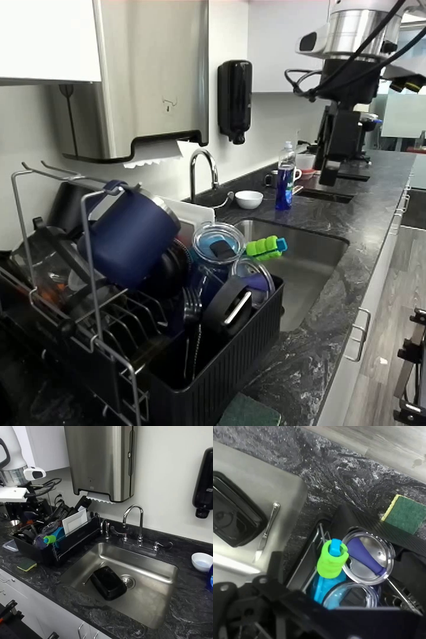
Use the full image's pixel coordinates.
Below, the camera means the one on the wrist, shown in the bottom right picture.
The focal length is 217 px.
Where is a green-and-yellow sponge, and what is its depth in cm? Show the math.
Position in the image: (409, 513)
Opposite edges: (388, 507), (423, 521)
Size in pixels = √((423 − 388)² + (521 − 507)²) = 38 px
Physical size ≈ 8.5 cm
Distance = focal length × physical size ÷ size in pixels = 217 × 8.5 ÷ 38 = 48.5 cm
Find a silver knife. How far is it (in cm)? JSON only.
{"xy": [271, 518], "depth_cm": 63.7}
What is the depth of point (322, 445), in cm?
41.8
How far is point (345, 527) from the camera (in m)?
0.35
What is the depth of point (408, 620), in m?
0.09
